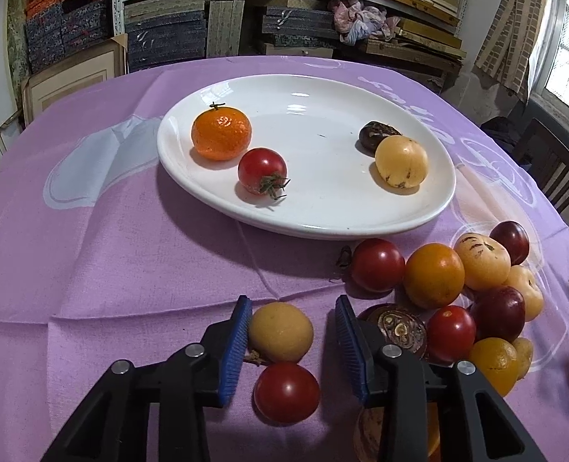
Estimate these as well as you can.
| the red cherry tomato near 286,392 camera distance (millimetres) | 86 |
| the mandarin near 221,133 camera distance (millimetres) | 170 |
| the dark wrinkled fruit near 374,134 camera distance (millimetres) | 207 |
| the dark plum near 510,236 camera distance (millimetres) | 140 |
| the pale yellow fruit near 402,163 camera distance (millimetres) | 173 |
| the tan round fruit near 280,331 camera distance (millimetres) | 101 |
